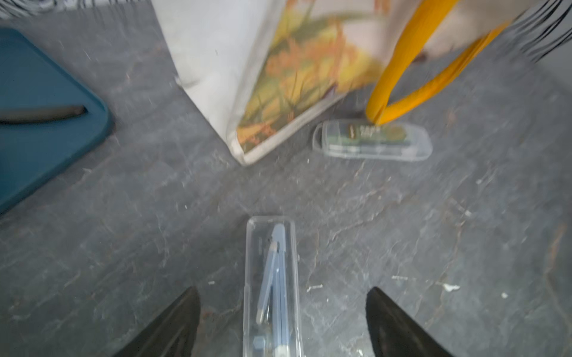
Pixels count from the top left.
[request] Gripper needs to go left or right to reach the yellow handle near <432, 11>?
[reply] Right.
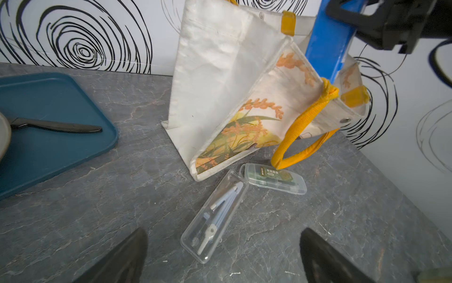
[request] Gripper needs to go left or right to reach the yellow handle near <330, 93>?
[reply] Right.
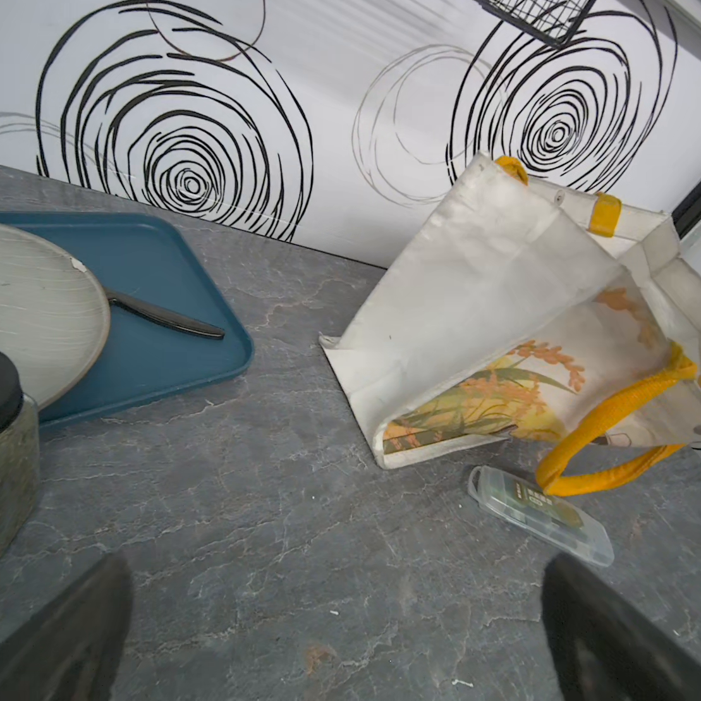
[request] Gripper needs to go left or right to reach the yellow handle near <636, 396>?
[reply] Right.
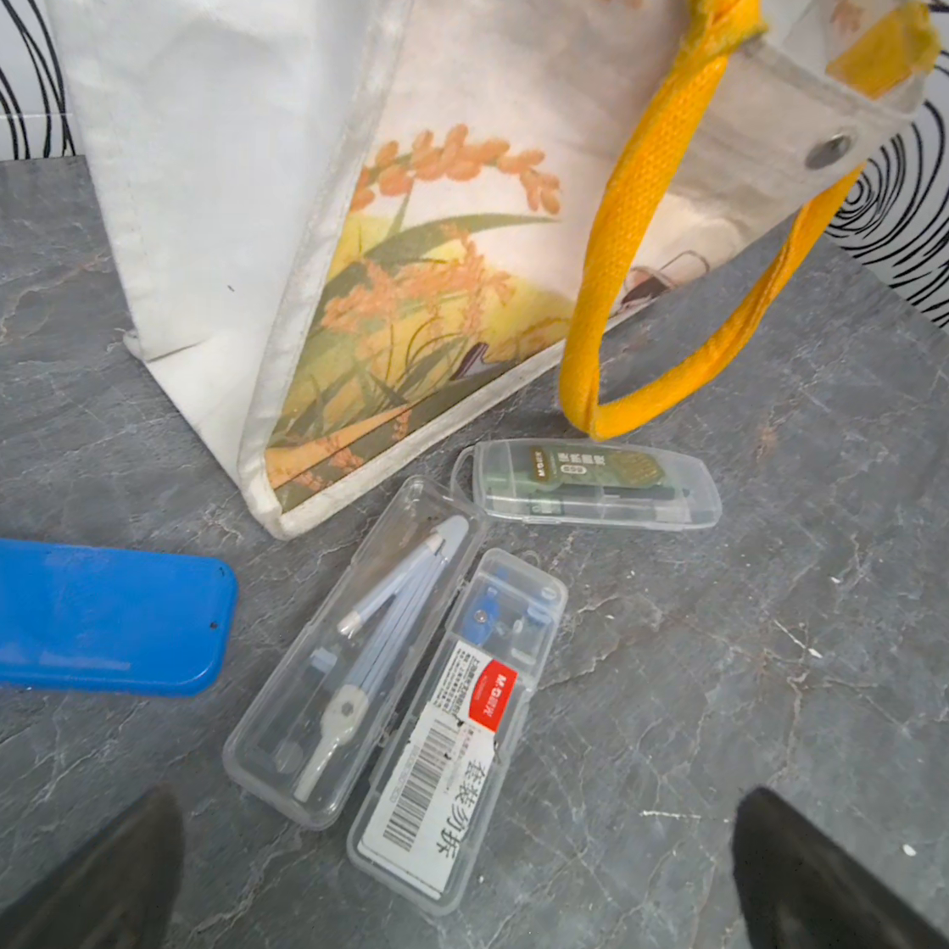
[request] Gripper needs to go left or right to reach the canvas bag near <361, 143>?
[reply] Left.
